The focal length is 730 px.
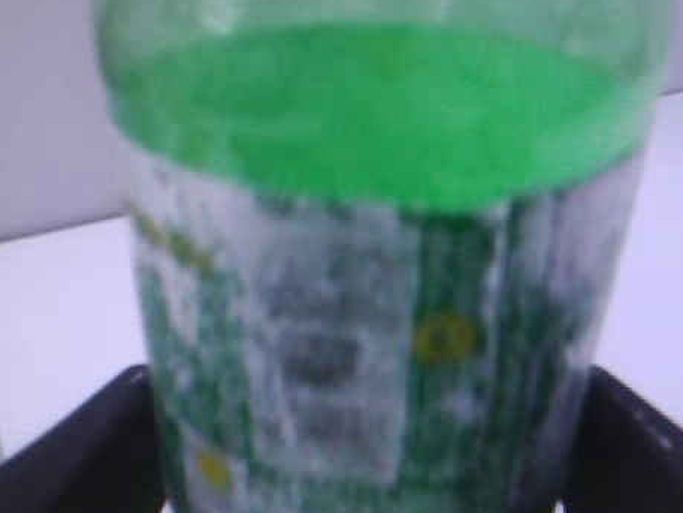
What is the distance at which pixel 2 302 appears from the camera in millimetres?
272

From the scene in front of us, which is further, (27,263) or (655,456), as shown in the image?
(27,263)

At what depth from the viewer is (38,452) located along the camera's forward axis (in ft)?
0.296

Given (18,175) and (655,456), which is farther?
(18,175)

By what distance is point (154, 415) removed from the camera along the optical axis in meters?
0.111

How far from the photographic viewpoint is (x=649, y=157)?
43.6 cm

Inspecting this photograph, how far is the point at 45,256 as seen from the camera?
0.984 feet

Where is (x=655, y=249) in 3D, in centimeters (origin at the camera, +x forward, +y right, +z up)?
(34.6, 14.8, 0.4)

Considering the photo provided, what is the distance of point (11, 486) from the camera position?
3.24 inches

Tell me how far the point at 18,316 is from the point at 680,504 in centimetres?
24.0

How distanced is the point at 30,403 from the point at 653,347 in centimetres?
22.1

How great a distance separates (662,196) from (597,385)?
0.318m

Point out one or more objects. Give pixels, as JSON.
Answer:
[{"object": "sprite", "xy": [383, 184]}]

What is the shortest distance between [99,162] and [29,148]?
32 millimetres

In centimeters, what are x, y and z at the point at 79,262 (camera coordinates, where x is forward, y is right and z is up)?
(29.8, -10.5, -0.2)

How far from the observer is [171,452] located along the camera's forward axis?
11.1 cm

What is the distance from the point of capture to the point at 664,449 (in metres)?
0.090
